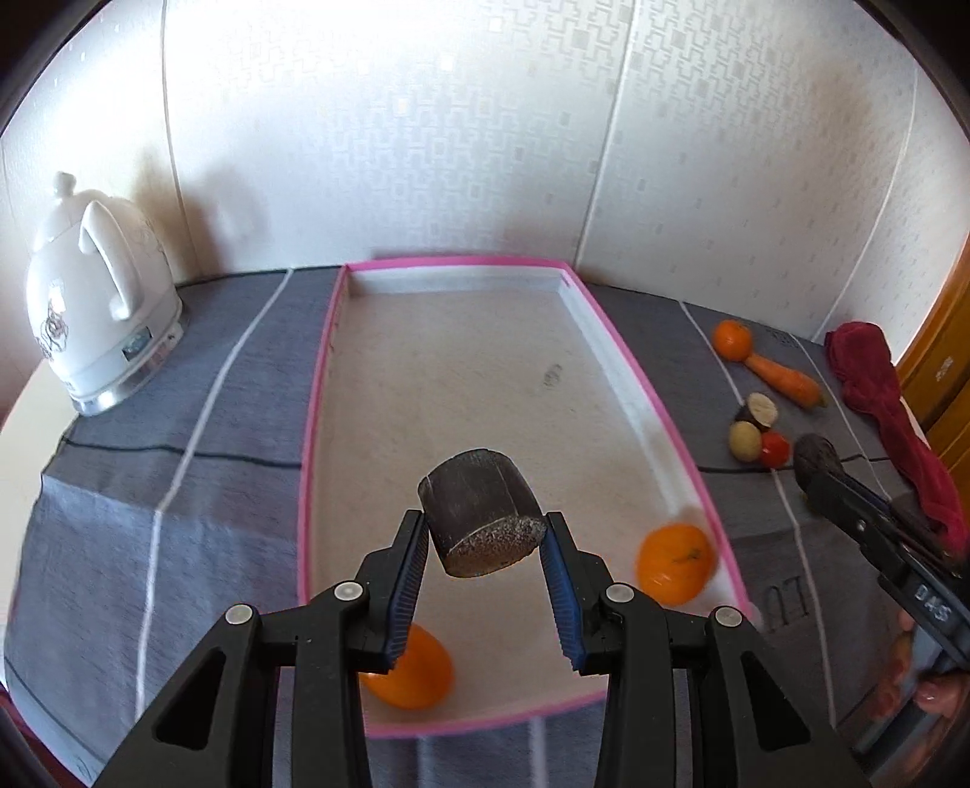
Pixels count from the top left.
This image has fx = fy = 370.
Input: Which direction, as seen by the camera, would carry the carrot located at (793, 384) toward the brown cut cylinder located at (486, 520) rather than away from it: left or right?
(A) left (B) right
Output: (A) left
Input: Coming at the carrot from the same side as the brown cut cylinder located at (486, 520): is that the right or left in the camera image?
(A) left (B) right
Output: (A) left
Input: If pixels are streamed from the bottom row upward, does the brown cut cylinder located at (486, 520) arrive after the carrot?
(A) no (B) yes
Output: (A) no
